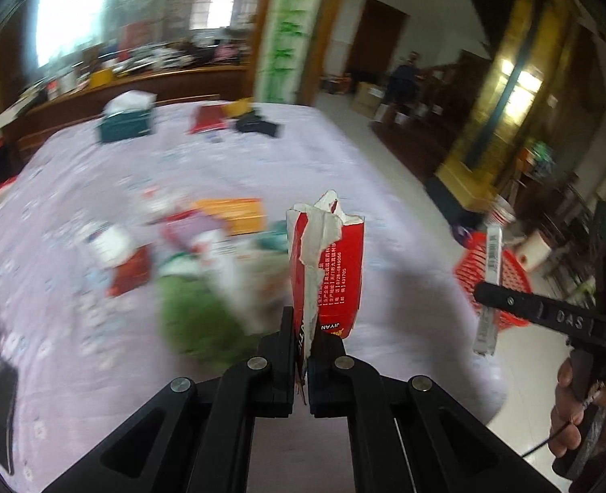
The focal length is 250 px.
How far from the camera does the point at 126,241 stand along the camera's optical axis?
0.207 metres

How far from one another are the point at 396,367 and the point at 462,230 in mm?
1998

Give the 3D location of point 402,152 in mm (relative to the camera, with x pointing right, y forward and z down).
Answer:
(1098, 2441, -1041)

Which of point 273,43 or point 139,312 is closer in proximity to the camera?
point 139,312

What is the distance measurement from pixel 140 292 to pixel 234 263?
0.131 metres

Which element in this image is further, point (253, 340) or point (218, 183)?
point (218, 183)

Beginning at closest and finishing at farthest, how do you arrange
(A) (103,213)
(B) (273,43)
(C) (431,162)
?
(A) (103,213) < (B) (273,43) < (C) (431,162)

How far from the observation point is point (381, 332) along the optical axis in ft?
0.858

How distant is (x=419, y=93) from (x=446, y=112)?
46.8 centimetres

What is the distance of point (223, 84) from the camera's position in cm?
73.3

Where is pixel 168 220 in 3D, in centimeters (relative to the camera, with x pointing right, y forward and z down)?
(-15.5, 25.6, -3.0)

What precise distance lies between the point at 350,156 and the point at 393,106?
2876 mm

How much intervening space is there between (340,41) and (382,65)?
99.8cm

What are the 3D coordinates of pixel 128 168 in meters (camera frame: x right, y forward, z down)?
(-0.324, 0.361, -0.146)

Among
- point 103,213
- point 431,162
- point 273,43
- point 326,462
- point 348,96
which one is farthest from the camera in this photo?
point 348,96

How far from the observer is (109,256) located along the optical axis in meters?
0.191

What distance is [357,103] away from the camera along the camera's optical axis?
10.441ft

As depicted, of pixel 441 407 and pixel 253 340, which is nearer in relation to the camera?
pixel 441 407

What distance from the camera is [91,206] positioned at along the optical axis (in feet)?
0.944

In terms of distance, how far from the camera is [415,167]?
2249 mm

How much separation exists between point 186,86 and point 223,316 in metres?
0.851

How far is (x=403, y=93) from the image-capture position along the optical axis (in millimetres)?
2347

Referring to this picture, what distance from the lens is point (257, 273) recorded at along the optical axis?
226 mm
